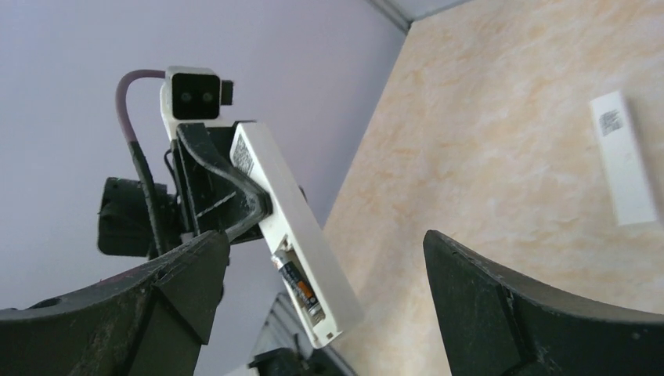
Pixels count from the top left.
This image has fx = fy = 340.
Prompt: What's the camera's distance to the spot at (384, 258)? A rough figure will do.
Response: approximately 57 cm

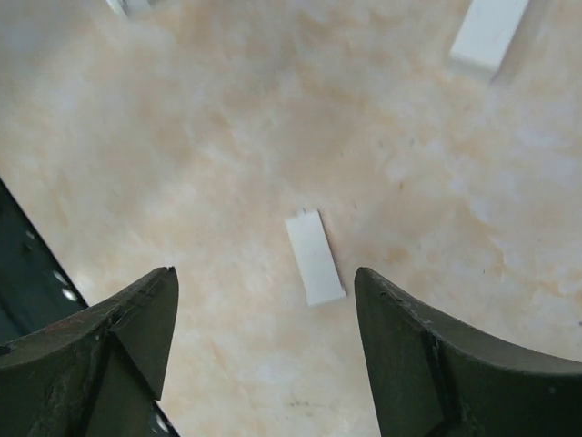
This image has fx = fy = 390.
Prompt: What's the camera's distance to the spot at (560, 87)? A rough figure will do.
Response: approximately 24 cm

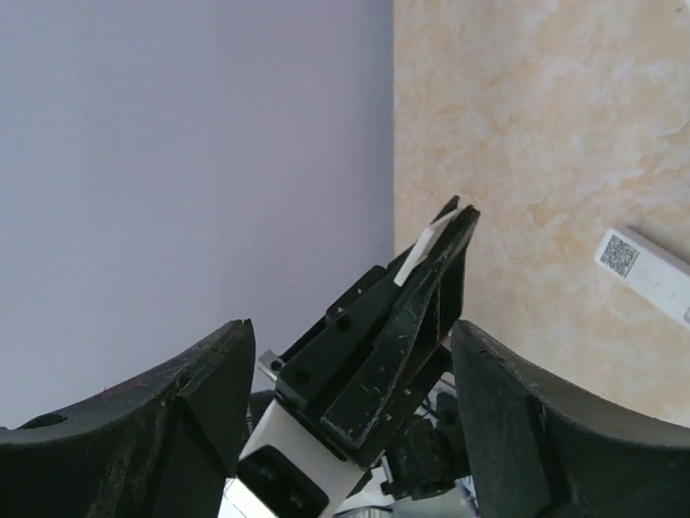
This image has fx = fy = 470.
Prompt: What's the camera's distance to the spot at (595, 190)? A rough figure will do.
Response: approximately 42 cm

